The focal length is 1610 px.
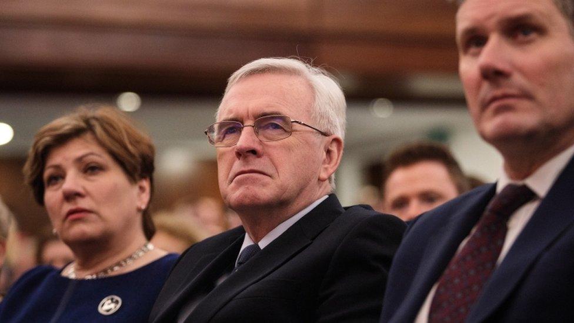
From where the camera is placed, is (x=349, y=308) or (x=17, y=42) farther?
(x=17, y=42)

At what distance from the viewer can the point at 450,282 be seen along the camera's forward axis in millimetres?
2797

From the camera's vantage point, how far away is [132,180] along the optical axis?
5207 mm

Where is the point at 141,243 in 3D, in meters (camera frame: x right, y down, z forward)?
(-0.47, 0.27, 5.25)

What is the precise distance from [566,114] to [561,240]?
0.79 ft

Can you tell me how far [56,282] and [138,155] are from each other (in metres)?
0.49

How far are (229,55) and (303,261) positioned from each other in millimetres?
7751

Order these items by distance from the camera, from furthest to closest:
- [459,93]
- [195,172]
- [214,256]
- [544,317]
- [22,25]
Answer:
[195,172], [459,93], [22,25], [214,256], [544,317]

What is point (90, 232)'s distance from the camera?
498 centimetres

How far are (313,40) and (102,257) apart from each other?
6465 millimetres

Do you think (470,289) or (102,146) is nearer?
(470,289)

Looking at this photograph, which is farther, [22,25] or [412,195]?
[22,25]

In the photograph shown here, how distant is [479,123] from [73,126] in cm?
266

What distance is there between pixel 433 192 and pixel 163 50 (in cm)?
540

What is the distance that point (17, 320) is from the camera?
4.98 meters

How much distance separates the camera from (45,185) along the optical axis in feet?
17.3

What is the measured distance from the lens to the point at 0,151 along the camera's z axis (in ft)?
63.8

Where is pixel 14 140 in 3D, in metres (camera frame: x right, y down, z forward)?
(-3.20, -0.25, 18.95)

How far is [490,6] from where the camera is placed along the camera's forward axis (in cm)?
274

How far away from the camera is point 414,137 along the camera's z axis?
64.8 feet

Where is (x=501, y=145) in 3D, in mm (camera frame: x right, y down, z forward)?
(354, -26, 2656)

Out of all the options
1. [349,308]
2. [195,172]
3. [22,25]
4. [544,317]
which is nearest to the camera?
[544,317]

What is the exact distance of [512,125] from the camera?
2584mm
